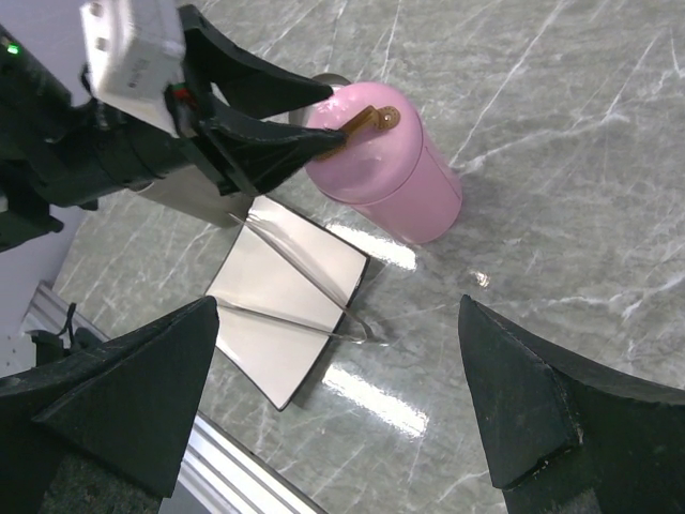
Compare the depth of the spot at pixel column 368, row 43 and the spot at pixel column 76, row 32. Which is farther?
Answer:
The spot at pixel column 76, row 32.
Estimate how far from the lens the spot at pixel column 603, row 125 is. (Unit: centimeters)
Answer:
Around 42.9 cm.
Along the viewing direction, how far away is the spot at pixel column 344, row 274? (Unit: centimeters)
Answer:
Around 51.1 cm.
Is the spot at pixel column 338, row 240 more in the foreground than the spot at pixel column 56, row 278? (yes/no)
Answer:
Yes.
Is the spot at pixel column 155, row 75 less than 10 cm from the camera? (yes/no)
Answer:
No.
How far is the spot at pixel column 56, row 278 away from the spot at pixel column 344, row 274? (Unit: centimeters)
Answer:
Around 68.0 cm.
